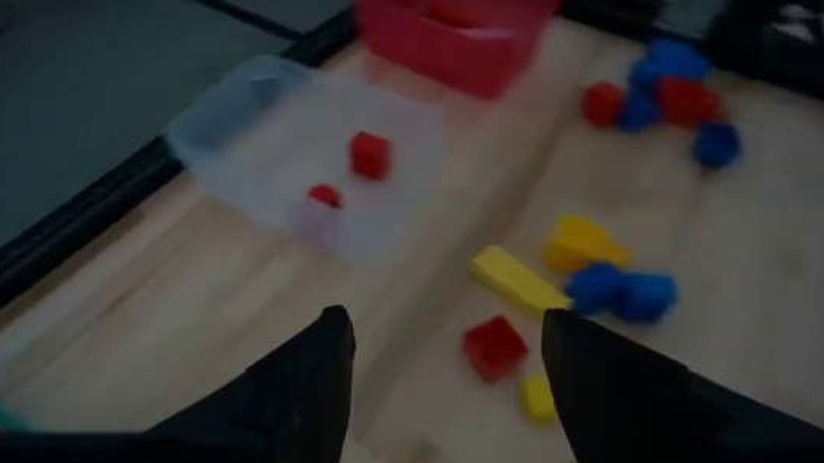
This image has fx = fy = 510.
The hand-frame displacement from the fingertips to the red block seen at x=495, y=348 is two inches to the right, five inches down and seven inches forward.
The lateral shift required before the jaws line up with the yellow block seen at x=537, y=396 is three inches to the right.
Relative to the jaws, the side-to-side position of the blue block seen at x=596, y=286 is five inches to the right.
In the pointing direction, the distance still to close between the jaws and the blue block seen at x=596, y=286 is eight inches.
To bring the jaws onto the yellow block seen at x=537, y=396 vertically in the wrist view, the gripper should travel five inches down.
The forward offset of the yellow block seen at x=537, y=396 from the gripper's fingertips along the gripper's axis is seven inches.
